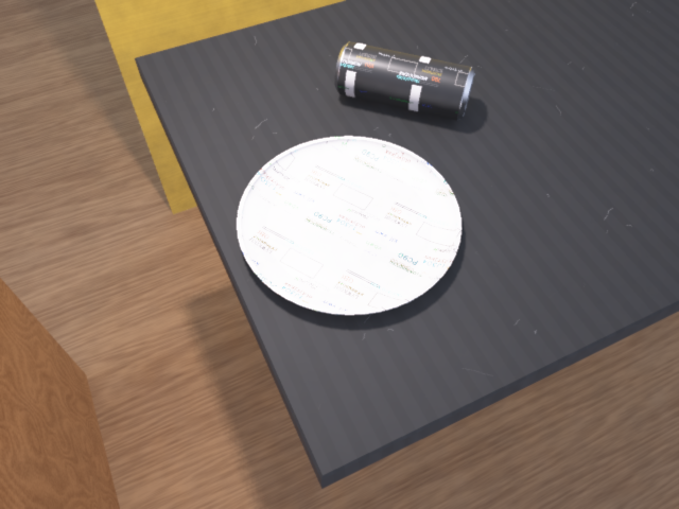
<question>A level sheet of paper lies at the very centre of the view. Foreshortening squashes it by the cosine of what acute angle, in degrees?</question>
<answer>34</answer>
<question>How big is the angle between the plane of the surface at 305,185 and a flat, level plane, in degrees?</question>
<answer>0</answer>
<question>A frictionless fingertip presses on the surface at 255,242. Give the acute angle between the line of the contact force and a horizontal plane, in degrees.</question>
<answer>69</answer>
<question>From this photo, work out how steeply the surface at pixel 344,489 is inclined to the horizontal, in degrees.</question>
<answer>0</answer>
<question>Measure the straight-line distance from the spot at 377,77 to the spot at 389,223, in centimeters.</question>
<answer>15.5</answer>
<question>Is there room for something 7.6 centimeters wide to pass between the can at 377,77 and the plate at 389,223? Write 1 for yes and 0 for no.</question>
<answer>0</answer>
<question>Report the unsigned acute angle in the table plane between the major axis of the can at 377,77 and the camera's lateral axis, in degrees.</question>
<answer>18</answer>
